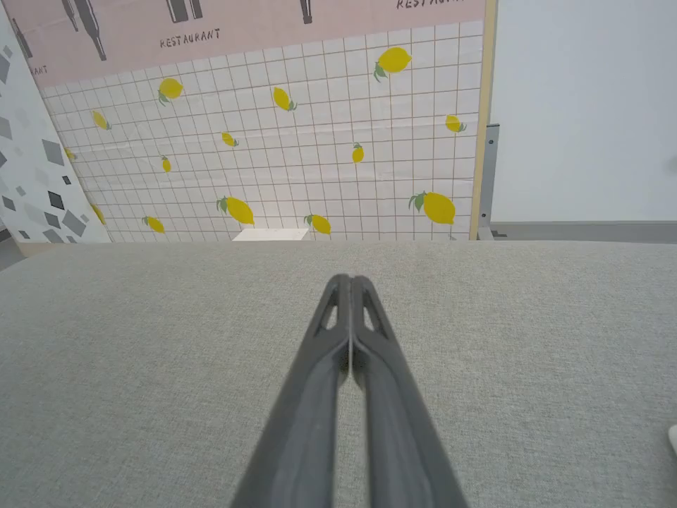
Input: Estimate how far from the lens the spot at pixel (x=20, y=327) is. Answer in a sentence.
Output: The estimated depth of the spot at pixel (x=20, y=327) from the camera is 367 mm.
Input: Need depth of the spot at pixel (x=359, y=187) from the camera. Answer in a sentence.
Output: The range from the camera to the spot at pixel (x=359, y=187) is 942 mm.
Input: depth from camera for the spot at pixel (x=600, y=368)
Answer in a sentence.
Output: The camera sees the spot at pixel (x=600, y=368) at a depth of 241 mm.
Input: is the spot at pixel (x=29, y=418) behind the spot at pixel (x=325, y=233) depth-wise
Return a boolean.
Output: False
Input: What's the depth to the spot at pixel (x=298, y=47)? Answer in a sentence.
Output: In camera coordinates, the spot at pixel (x=298, y=47) has a depth of 804 mm.
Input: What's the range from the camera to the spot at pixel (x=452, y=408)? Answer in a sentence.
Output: The distance between the camera and the spot at pixel (x=452, y=408) comes out to 225 mm.
